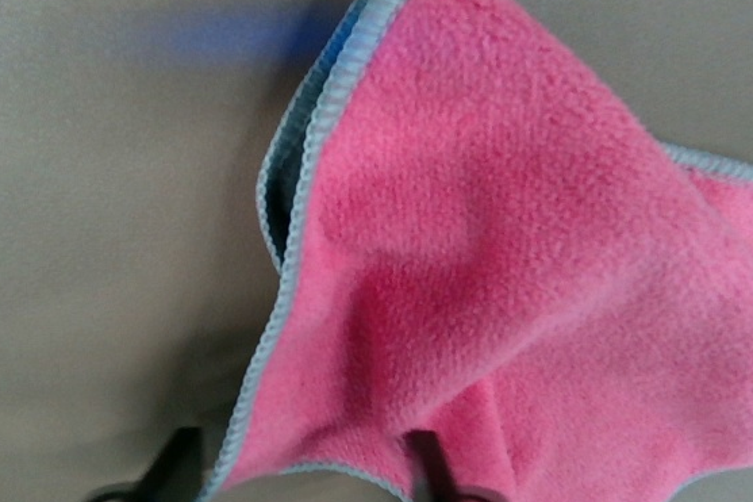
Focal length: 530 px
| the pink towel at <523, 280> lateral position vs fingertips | right by 5.3 centimeters |
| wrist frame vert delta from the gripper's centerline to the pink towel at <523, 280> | up by 6.0 centimeters |
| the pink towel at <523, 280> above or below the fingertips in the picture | above |
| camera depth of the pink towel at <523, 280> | 12.5 centimeters |
